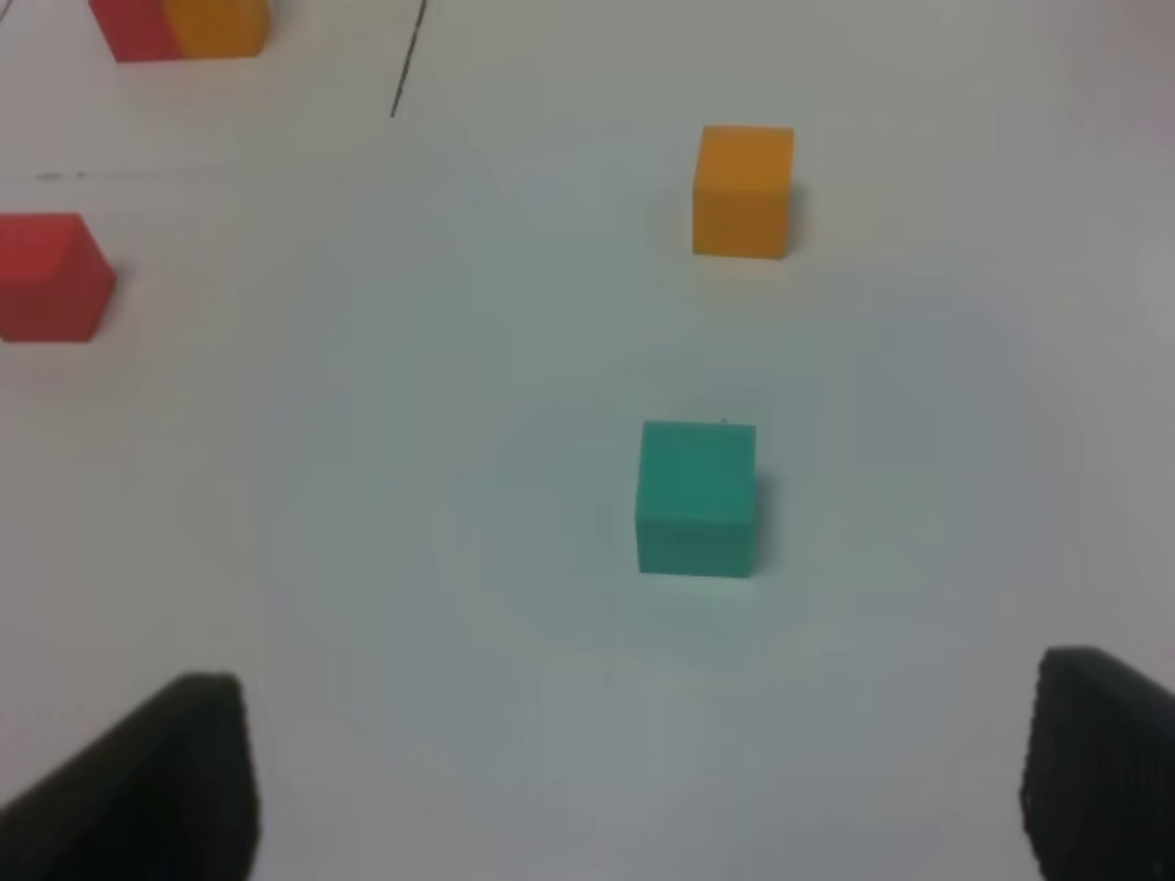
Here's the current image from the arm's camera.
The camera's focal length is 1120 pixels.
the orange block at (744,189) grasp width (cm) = 4.1
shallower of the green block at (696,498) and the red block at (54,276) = green block
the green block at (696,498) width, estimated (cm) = 4.2
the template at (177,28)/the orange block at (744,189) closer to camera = orange block
